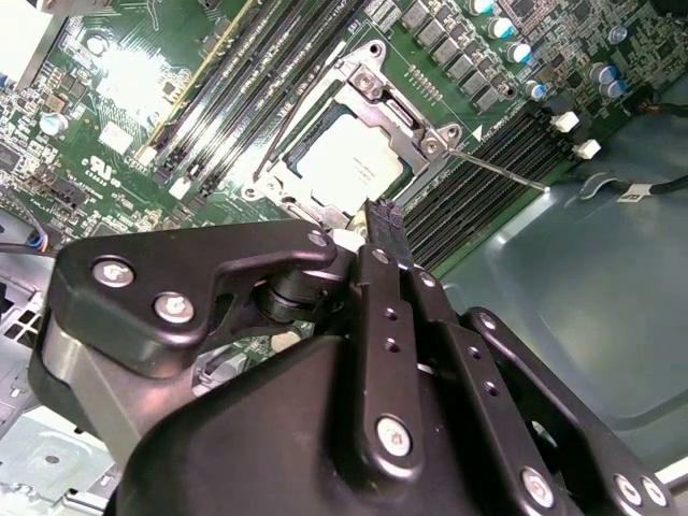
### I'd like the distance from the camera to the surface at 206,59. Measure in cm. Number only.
19

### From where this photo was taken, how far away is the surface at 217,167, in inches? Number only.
8

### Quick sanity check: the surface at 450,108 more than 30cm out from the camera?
no

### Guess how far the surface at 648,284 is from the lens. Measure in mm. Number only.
164

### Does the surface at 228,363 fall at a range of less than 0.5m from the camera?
yes

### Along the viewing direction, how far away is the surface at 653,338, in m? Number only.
0.15

